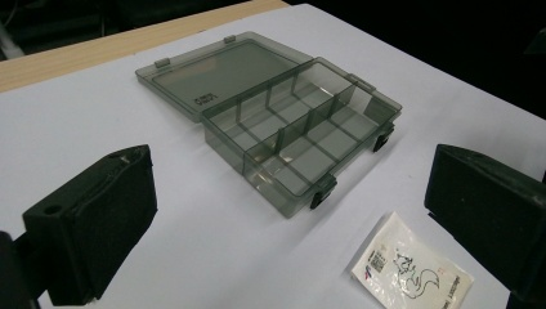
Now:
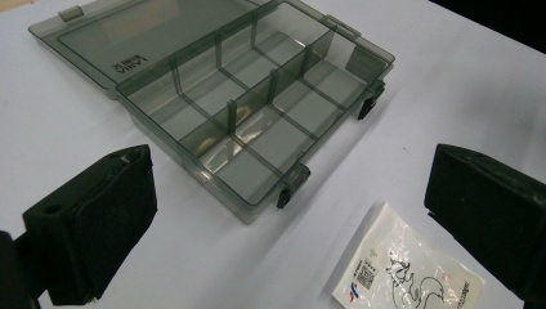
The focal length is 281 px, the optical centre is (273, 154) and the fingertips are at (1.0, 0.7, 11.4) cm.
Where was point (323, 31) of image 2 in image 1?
[347, 85]
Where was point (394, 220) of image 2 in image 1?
[400, 225]
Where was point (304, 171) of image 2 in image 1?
[332, 181]
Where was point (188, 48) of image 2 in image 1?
[251, 90]
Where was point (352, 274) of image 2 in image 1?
[367, 259]
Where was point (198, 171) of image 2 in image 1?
[256, 175]
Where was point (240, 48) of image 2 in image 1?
[281, 94]
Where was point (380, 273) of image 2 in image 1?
[389, 263]
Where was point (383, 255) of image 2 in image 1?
[391, 250]
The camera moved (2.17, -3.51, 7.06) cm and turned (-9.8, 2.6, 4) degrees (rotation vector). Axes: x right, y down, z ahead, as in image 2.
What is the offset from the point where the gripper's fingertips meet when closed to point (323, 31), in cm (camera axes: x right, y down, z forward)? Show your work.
Match in image 1: (347, 85)
Lens distortion: small
Without the rotation = (347, 85) rotated by (9.8, -2.6, -4) degrees = (331, 27)
Parallax in x = 331 - 323 = 8 px, too small to triangulate
Depth by eye ≈ 27.9 cm
Right of the camera ≈ 5.1 cm
Down from the camera ≈ -12.3 cm
From the fingertips = (right, down, depth) - fingertips = (5.1, -12.3, 27.9) - (1.0, 0.7, 11.4) = (4.1, -13.0, 16.5) cm
Between the fingers? no
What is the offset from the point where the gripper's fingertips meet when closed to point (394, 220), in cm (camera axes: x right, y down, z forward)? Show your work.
Match in image 1: (400, 225)
Lens distortion: small
Without the rotation = (400, 225) rotated by (9.8, -2.6, -4) degrees = (385, 167)
Parallax in y = 167 - 220 = -53 px
Pixels from centre = 167 - 154 = 13 px
Depth = (focal length * move down - pixels from centre * move ahead) / parallax = (281 * (-3.51) - 13 * 7.06) / (-53) = (-986.31 - 91.78) / (-53) = -1078.09 / (-53) = 20.3 cm
Right of the camera = (x - centre x) * depth / focal length = (394 - 273) * 20.3 / 281 = 8.7 cm
Down from the camera = (y - centre y) * depth / focal length = (220 - 154) * 20.3 / 281 = 4.8 cm
From the fingertips = (right, down, depth) - fingertips = (8.7, 4.8, 20.3) - (1.0, 0.7, 11.4) = (7.7, 4.1, 8.9) cm
Between the fingers? no
